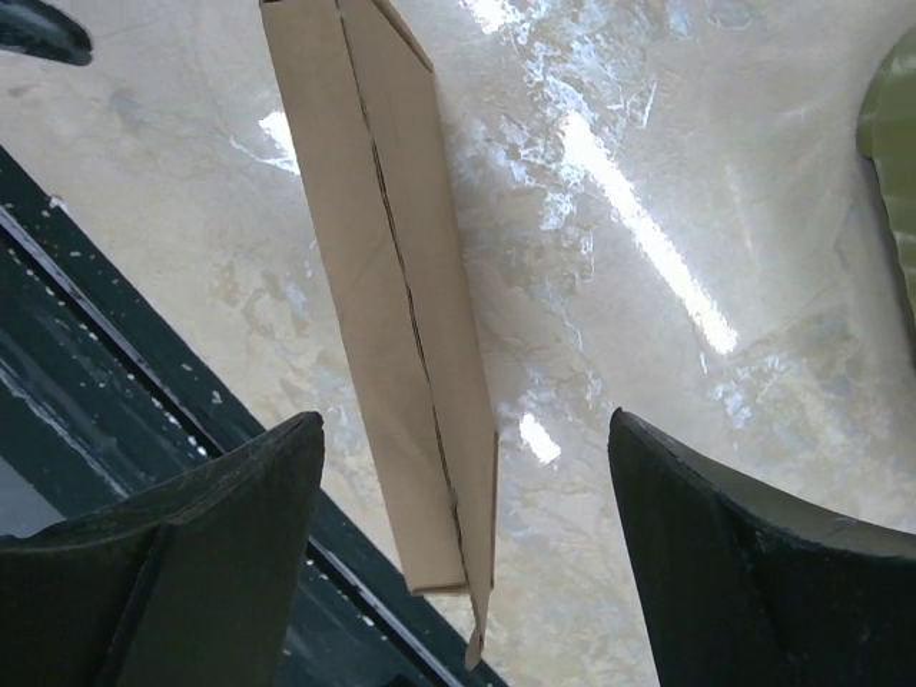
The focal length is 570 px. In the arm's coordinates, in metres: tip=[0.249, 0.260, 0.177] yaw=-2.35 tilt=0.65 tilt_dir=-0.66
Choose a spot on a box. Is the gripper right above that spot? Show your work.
Box: pixel (354, 75)
Going straight down, the gripper lands at: (492, 315)
Gap right in the image ≈ -0.031 m
Gap up in the image ≈ 0.089 m
Image right, in the arm's axes = (cos(yaw), sin(yaw)) = (cos(-2.35), sin(-2.35)) = (-0.703, -0.711)
Image up, in the arm's axes = (-sin(yaw), cos(yaw)) = (0.711, -0.703)
Move = gap right × image right + gap up × image up = -0.031 × (-0.703, -0.711) + 0.089 × (0.711, -0.703) = (0.085, -0.041) m
Goal = tip + move = (0.249, 0.260) + (0.085, -0.041) = (0.334, 0.219) m
Length of the move = √(0.085² + (-0.041)²) = 0.094 m
Lined up (within 0.02 m)? 0.094 ≥ 0.02, so no
